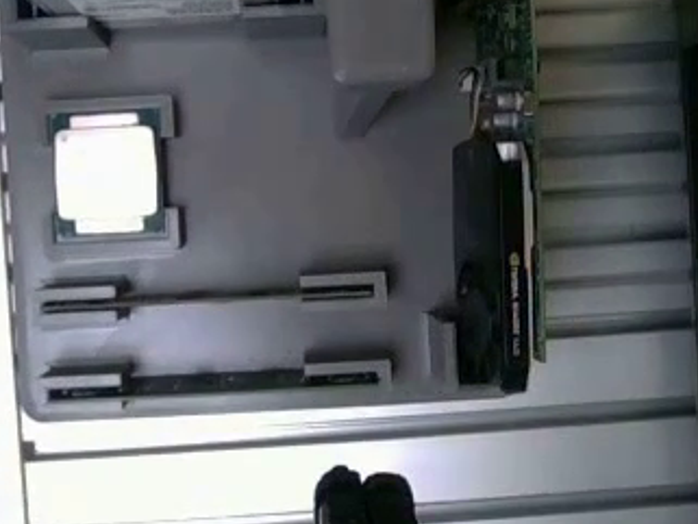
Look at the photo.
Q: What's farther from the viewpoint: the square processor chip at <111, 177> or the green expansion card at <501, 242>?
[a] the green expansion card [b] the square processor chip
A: b
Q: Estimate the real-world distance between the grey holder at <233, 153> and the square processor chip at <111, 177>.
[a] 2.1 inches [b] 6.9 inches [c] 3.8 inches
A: a
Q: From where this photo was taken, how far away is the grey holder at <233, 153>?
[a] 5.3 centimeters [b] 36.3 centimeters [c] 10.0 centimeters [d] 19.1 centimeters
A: b
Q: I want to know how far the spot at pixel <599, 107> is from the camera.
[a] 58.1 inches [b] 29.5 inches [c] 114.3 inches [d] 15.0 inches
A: d
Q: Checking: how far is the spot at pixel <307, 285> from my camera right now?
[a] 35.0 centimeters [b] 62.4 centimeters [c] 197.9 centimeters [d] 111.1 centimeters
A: a
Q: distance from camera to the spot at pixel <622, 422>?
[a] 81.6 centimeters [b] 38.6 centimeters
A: b
